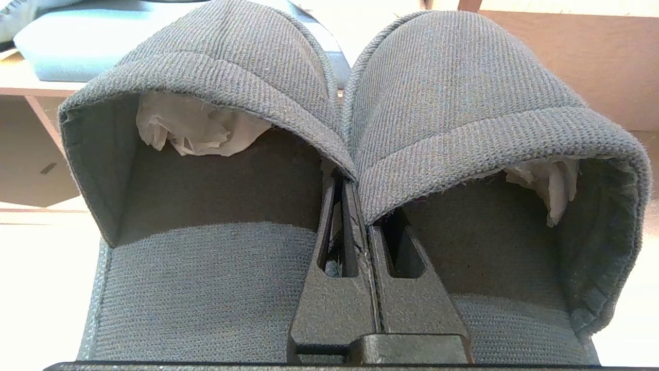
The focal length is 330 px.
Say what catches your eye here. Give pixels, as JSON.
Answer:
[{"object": "slippers", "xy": [340, 134]}]

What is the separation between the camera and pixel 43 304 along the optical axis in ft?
2.517

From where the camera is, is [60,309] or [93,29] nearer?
[93,29]

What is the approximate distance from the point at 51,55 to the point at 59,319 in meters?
0.568

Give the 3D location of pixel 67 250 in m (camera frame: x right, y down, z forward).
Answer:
(-0.686, 0.158, 0.860)

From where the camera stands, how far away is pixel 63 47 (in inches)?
22.99

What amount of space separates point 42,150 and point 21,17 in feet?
1.740

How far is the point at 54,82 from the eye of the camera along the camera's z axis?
0.622 meters

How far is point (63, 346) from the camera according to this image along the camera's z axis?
712mm

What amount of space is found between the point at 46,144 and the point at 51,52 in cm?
56.6

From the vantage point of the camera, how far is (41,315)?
2.462ft

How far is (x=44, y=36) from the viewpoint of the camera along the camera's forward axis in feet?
1.887

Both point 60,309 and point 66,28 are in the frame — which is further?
point 60,309

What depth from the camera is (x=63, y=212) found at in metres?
0.883

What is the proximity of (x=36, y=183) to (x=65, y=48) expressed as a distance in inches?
20.95

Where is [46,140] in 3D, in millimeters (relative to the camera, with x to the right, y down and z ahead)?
(-876, -152, 1017)

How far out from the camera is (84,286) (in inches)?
31.17
